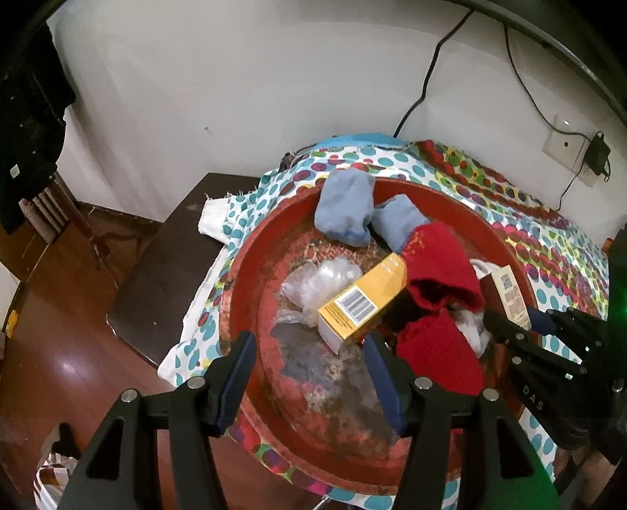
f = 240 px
which one is more distant the point at (260, 390) or the point at (340, 175)
Answer in a sentence. That would be the point at (340, 175).
how far the point at (260, 390) from the point at (416, 83)
Tell me briefly. Somewhere around 46.8cm.
Estimate the real-world distance between the point at (439, 280) and the point at (454, 188). Tell me briefly. ~26.6cm
Nearer to camera: the point at (454, 188), or the point at (439, 280)? Tell me briefly. The point at (439, 280), I think.
What's the camera's distance to the point at (416, 83)? Answer in a sentence. The point at (416, 83) sits about 27.6cm away.
From where this photo was taken, how far away is the point at (455, 384)? Tell me briefly. Depth: 13.4cm.
What's the distance between the point at (455, 384) and the point at (340, 175)? Tell me briefly. Best guess: 21.7cm.
